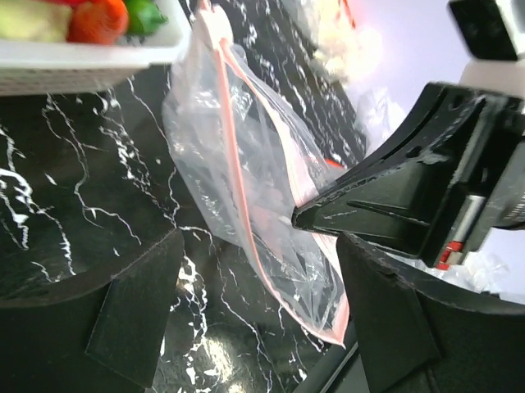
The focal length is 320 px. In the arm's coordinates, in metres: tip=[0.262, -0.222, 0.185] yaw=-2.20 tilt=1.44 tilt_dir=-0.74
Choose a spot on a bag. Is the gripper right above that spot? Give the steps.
Bag: pixel (280, 173)
Where the gripper would land: (122, 302)
Offset right in the image ≈ 0.020 m
Offset up in the image ≈ 0.051 m
Image right, in the arm's axes = (cos(yaw), sin(yaw)) = (cos(-2.20), sin(-2.20)) = (-0.589, -0.808)
Image up, in the arm's axes = (-sin(yaw), cos(yaw)) = (0.808, -0.589)
Move = offset right * image right + offset up * image up = 0.020 * (-0.589, -0.808) + 0.051 * (0.808, -0.589) = (0.029, -0.046) m
Target = tip + move = (0.262, -0.222) + (0.029, -0.046) = (0.291, -0.268) m
Length of the move = sqrt(0.029^2 + (-0.046)^2) = 0.054 m
Lined up (within 0.02 m)? 0.054 >= 0.02, so no
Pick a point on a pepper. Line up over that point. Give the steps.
Pepper: pixel (146, 18)
Where the gripper would land: (122, 302)
Offset right in the image ≈ -0.066 m, after correcting for the viewing angle (in raw pixels, the point is right of the landing spot)
Offset up in the image ≈ 0.202 m
Image right, in the arm's axes = (cos(yaw), sin(yaw)) = (cos(-2.20), sin(-2.20)) = (-0.589, -0.808)
Image up, in the arm's axes = (-sin(yaw), cos(yaw)) = (0.808, -0.589)
Move = offset right * image right + offset up * image up = -0.066 * (-0.589, -0.808) + 0.202 * (0.808, -0.589) = (0.202, -0.066) m
Target = tip + move = (0.262, -0.222) + (0.202, -0.066) = (0.464, -0.288) m
Length of the move = sqrt(0.202^2 + (-0.066)^2) = 0.213 m
Lined up to begin with (within 0.02 m)? 0.213 >= 0.02, so no
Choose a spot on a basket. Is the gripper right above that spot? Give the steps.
Basket: pixel (34, 67)
Where the gripper would land: (122, 302)
Offset right in the image ≈ -0.113 m
Offset up in the image ≈ 0.099 m
Image right, in the arm's axes = (cos(yaw), sin(yaw)) = (cos(-2.20), sin(-2.20)) = (-0.589, -0.808)
Image up, in the arm's axes = (-sin(yaw), cos(yaw)) = (0.808, -0.589)
Move = offset right * image right + offset up * image up = -0.113 * (-0.589, -0.808) + 0.099 * (0.808, -0.589) = (0.147, 0.033) m
Target = tip + move = (0.262, -0.222) + (0.147, 0.033) = (0.409, -0.189) m
Length of the move = sqrt(0.147^2 + 0.033^2) = 0.151 m
Lined up (within 0.02 m)? 0.151 >= 0.02, so no
